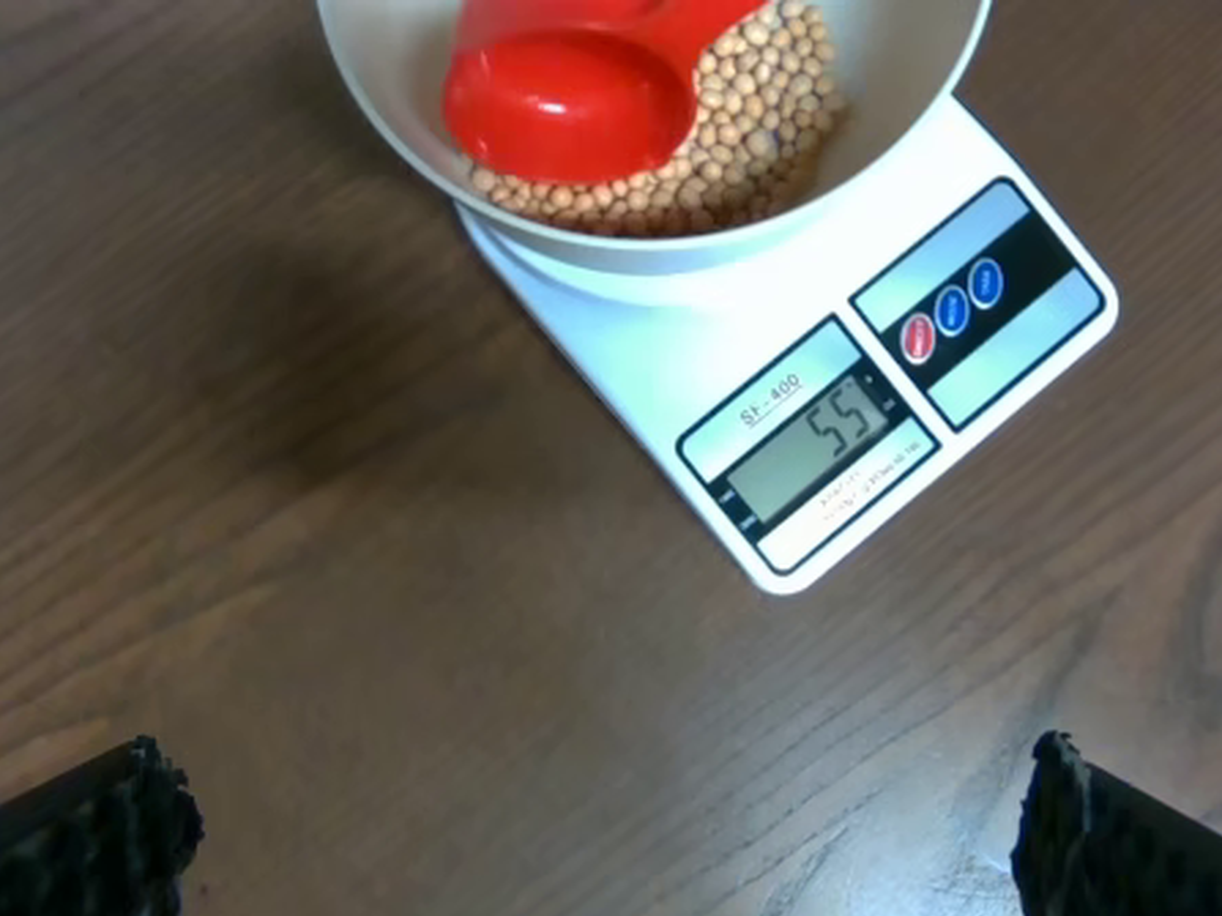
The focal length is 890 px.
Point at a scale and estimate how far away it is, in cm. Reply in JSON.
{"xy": [807, 370], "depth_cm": 28.6}
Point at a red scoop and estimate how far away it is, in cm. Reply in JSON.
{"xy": [569, 80], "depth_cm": 23.1}
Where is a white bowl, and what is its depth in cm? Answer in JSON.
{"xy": [917, 50], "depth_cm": 23.5}
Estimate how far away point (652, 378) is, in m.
0.283
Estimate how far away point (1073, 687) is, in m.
0.292
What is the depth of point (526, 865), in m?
0.288
